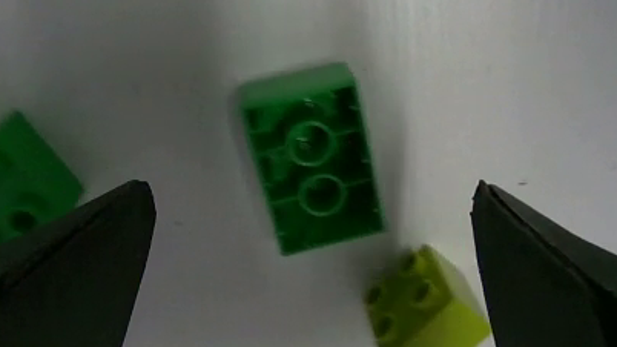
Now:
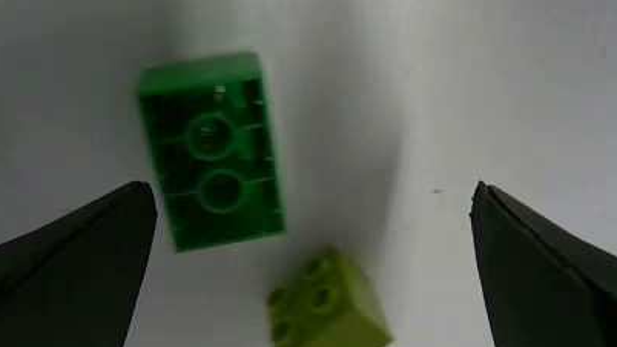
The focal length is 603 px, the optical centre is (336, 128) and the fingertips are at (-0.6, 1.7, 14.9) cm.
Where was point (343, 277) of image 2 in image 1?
[439, 272]
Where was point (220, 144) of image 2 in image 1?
[319, 150]
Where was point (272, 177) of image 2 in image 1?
[369, 178]
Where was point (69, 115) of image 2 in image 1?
[176, 133]
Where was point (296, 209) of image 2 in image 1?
[395, 208]
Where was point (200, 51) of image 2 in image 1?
[294, 63]
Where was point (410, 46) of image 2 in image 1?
[490, 44]
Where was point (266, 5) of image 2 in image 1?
[352, 16]
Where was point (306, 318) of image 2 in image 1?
[407, 314]
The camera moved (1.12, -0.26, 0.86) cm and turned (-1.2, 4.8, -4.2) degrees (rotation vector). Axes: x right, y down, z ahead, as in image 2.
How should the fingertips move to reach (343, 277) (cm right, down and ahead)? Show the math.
In image 1: (439, 272)
Lens distortion: small
With the camera's turn undone = (439, 272) rotated by (1.2, -4.8, 4.2) degrees = (377, 263)
Disparity in x = 377 - 343 = 34 px
Pixels from centre = 377 - 336 = 41 px
Depth = (focal length * move right - pixels from centre * move ahead) / disparity = (603 * 1.12 - 41 * 0.86) / 34 = (675.36 - 35.26) / 34 = 640.1 / 34 = 18.8 cm
Right of the camera = (x - centre x) * depth / focal length = (343 - 336) * 18.8 / 603 = 0.2 cm
Down from the camera = (y - centre y) * depth / focal length = (277 - 128) * 18.8 / 603 = 4.6 cm
From the fingertips = (right, down, depth) - fingertips = (0.2, 4.6, 18.8) - (-0.6, 1.7, 14.9) = (0.8, 2.9, 3.9) cm
Would closing now pinch that exact spot? no
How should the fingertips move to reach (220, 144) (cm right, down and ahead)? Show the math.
In image 1: (319, 150)
Lens distortion: small
With the camera's turn undone = (319, 150) rotated by (1.2, -4.8, 4.2) degrees = (267, 134)
Disparity in x = 267 - 220 = 47 px
Pixels from centre = 267 - 336 = -69 px
Depth = (focal length * move right - pixels from centre * move ahead) / disparity = (603 * 1.12 - (-69) * 0.86) / 47 = (675.36 - (-59.34)) / 47 = 734.7 / 47 = 15.6 cm
Right of the camera = (x - centre x) * depth / focal length = (220 - 336) * 15.6 / 603 = -3.0 cm
Down from the camera = (y - centre y) * depth / focal length = (144 - 128) * 15.6 / 603 = 0.4 cm
From the fingertips = (right, down, depth) - fingertips = (-3.0, 0.4, 15.6) - (-0.6, 1.7, 14.9) = (-2.4, -1.3, 0.7) cm
Would closing now pinch that exact spot? maybe
